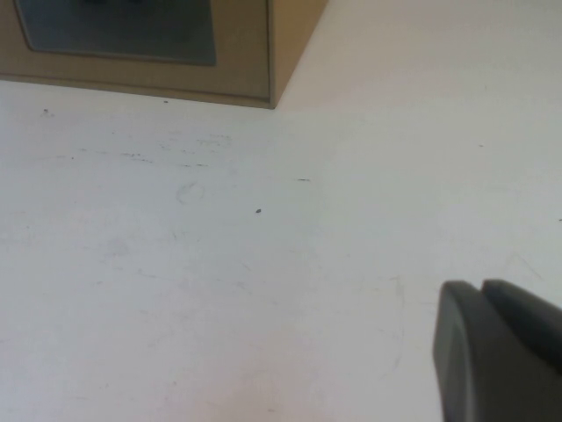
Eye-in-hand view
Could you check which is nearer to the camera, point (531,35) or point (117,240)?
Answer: Point (117,240)
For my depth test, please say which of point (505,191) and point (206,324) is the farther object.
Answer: Point (505,191)
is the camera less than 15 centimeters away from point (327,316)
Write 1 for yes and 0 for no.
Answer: 0
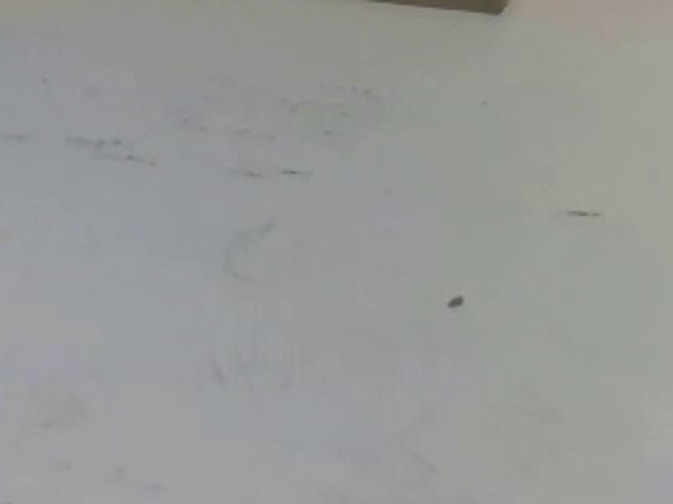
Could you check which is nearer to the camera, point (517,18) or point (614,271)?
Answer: Point (614,271)
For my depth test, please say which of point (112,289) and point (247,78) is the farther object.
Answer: Point (247,78)
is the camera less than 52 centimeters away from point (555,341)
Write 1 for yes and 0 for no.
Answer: 1
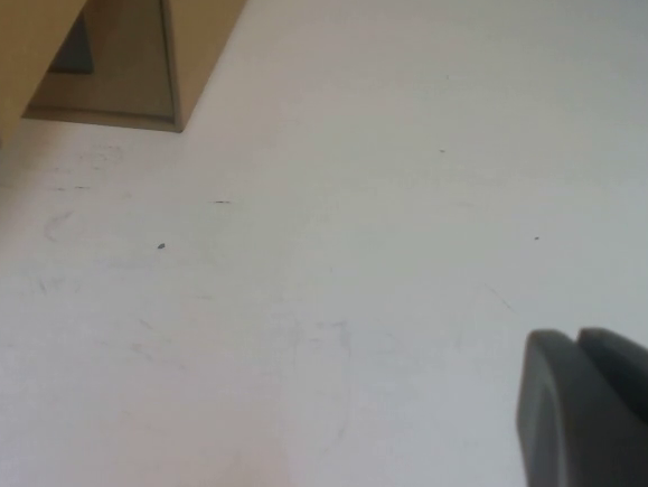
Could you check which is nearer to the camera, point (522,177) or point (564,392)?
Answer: Point (564,392)
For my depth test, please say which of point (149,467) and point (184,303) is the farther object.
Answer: Point (184,303)
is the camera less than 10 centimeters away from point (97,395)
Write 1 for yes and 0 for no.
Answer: 0
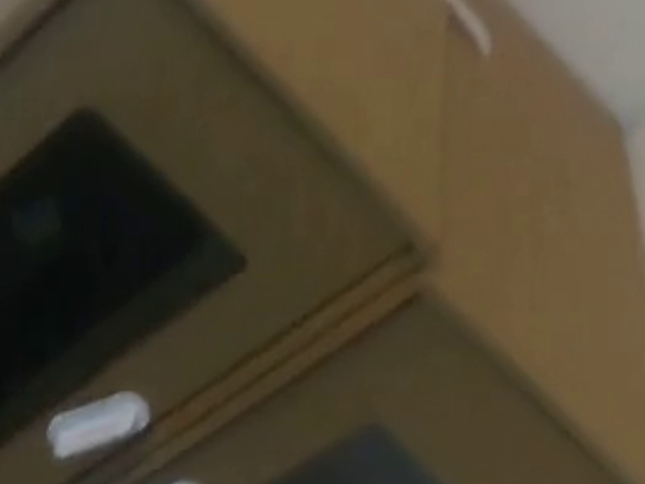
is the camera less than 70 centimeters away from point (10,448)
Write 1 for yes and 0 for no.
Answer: 1
